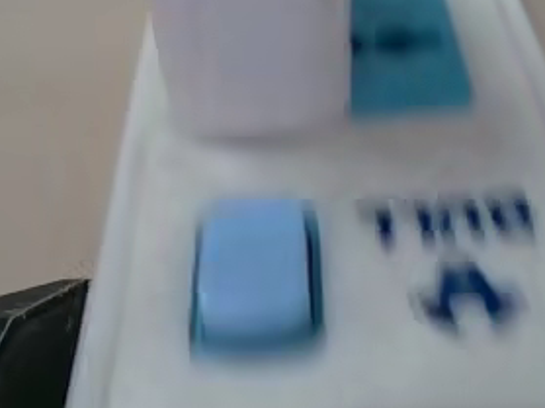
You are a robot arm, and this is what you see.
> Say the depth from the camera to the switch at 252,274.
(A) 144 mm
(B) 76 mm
B
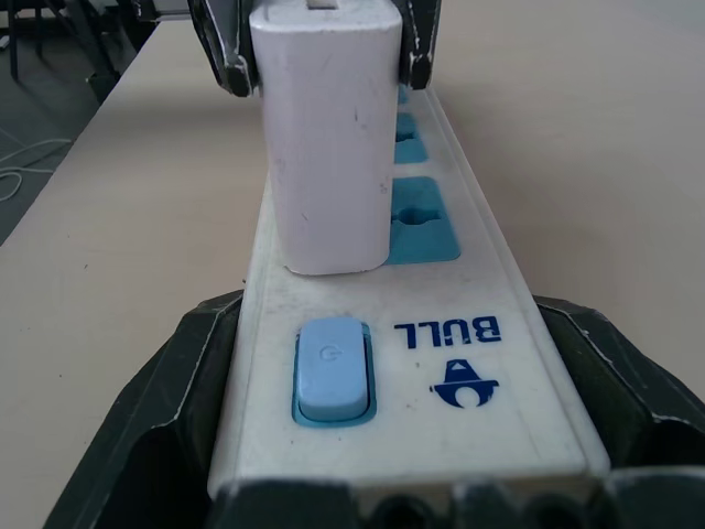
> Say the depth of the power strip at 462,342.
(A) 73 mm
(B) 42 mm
A
